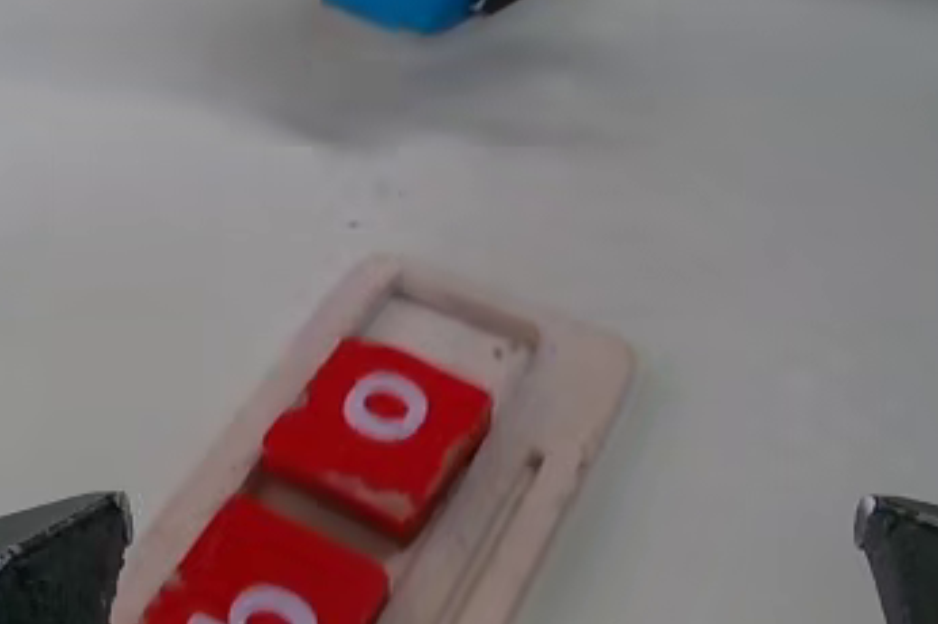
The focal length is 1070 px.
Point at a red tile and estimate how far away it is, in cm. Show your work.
Pixel: (383, 430)
Opposite edges: (307, 393), (455, 472)
Span in pixels = sqrt((455 - 307)**2 + (472 - 393)**2) = 168 px
Actual span ~ 3.0 cm
Depth = focal length * actual span / span in pixels = 1070 * 3.0 / 168 = 19.1 cm
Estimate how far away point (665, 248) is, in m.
0.227
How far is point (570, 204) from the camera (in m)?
0.234
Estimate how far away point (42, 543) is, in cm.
8.4
